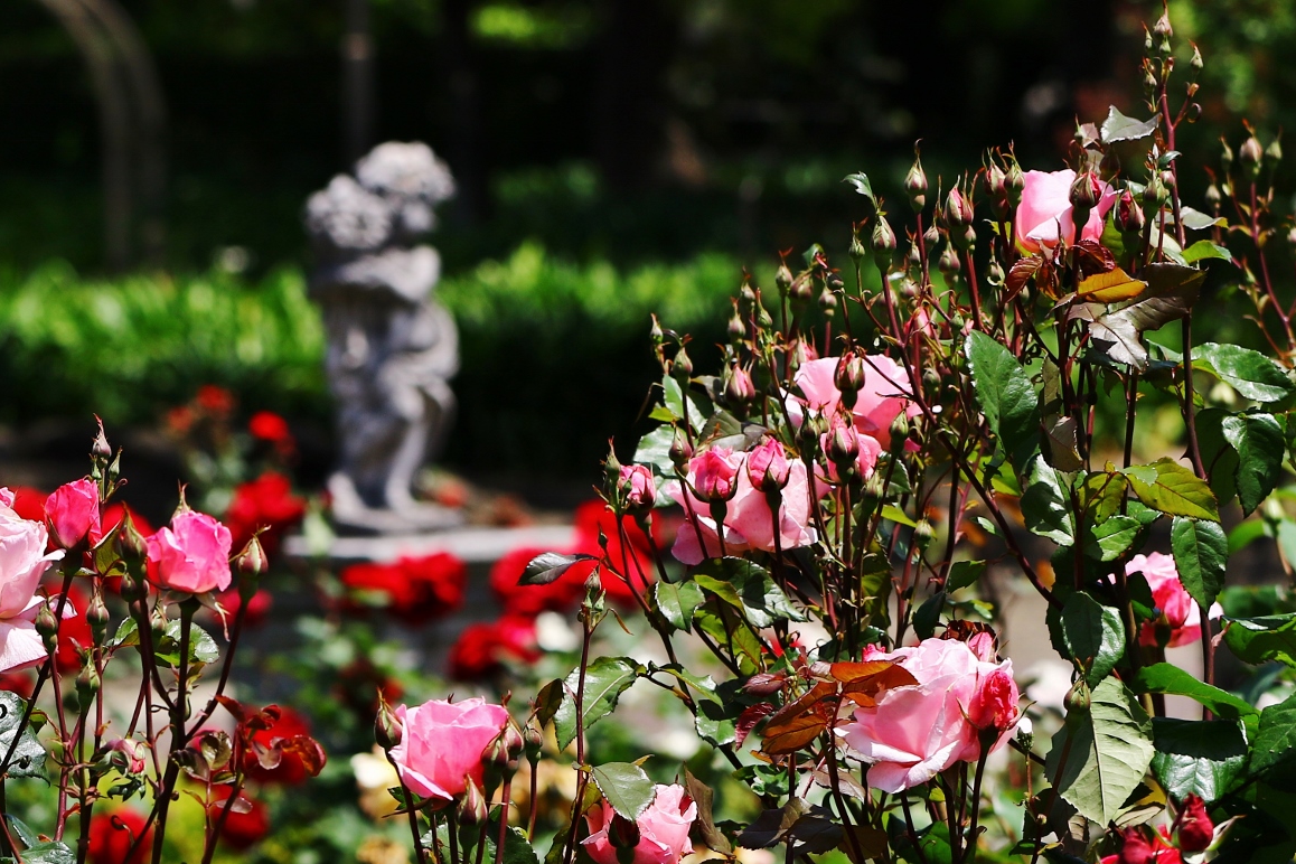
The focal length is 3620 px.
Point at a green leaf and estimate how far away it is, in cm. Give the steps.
Position in the image: (1101, 750)
Endpoints: (1096, 825), (1110, 675)
Span in the image = √((1110 - 1096)² + (825 - 675)²) = 151 px
Real span ≈ 6.4 cm
Distance = focal length · real span / span in the image = 3620 · 6.4 / 151 = 153.4 cm
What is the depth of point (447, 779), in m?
1.562
